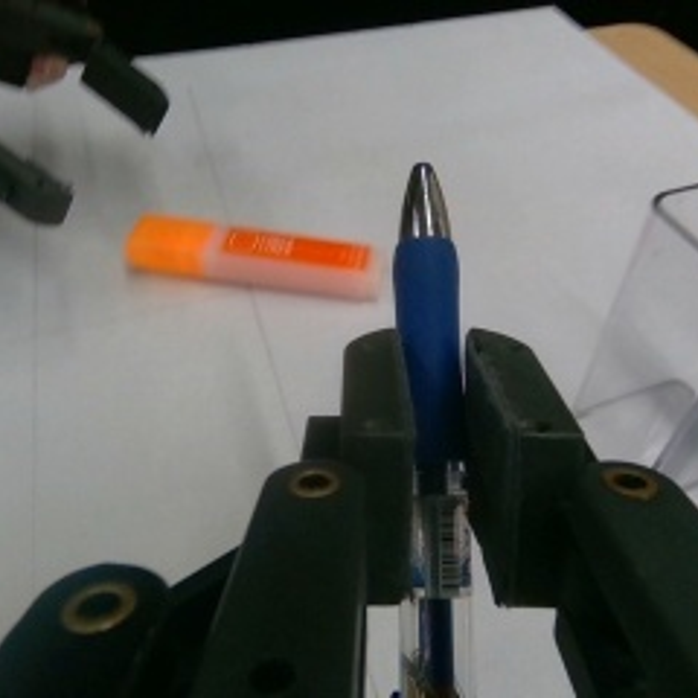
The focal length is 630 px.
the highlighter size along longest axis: 11.3 cm
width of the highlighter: 2.4 cm
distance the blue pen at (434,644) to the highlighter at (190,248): 22.8 cm
